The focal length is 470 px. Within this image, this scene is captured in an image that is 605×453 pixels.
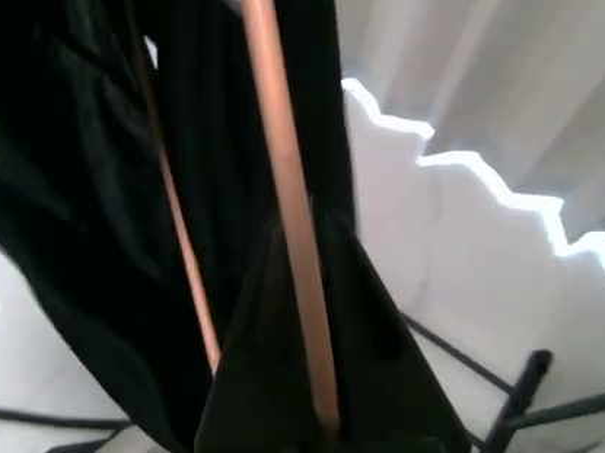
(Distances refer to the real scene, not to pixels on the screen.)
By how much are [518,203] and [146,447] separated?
1.10m

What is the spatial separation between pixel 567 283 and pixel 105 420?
1140 millimetres

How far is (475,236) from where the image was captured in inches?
50.19

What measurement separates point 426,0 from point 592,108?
17.48 inches

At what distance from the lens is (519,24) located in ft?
3.47

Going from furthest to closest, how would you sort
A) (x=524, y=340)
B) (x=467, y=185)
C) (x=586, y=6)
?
(x=467, y=185) > (x=524, y=340) > (x=586, y=6)

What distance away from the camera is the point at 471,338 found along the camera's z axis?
1149 millimetres

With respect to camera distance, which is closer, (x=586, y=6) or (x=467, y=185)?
(x=586, y=6)

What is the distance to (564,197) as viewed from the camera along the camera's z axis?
50.74 inches

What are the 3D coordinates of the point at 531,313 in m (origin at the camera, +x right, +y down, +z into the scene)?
(0.547, 0.211, 1.189)

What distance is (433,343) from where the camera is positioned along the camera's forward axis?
1132 millimetres

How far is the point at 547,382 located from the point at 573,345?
0.12 m

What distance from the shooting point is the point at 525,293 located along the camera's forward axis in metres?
1.21

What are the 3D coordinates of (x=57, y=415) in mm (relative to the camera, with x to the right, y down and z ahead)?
(-528, 409, 971)

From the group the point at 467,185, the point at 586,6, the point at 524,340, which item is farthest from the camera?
the point at 467,185

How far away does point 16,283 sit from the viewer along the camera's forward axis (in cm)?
108.3

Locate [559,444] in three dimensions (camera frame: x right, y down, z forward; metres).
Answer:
(0.540, 0.464, 1.046)

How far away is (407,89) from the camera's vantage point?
1.37m

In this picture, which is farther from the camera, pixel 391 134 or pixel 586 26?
pixel 391 134

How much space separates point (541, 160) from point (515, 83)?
0.22 m

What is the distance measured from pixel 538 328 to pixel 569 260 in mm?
215

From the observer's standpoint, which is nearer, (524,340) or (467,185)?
(524,340)

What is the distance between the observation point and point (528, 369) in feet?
3.64
